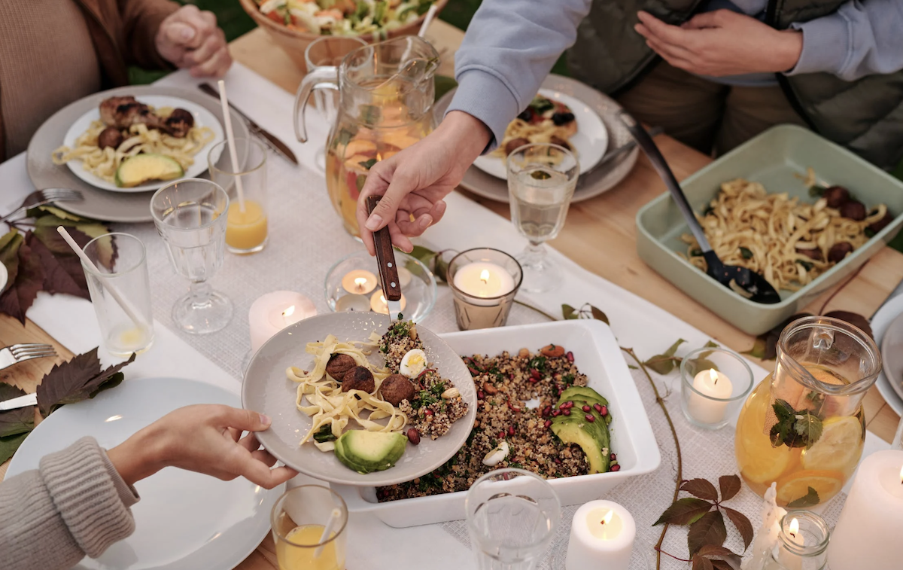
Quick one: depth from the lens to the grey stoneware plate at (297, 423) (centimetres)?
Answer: 112.9
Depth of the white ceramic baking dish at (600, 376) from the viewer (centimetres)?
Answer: 121.1
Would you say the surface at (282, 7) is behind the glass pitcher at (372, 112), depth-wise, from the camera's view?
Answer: Yes
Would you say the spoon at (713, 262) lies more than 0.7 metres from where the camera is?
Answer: Yes
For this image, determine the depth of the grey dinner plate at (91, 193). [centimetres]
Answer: 141.4
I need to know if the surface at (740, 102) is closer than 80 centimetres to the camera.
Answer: No
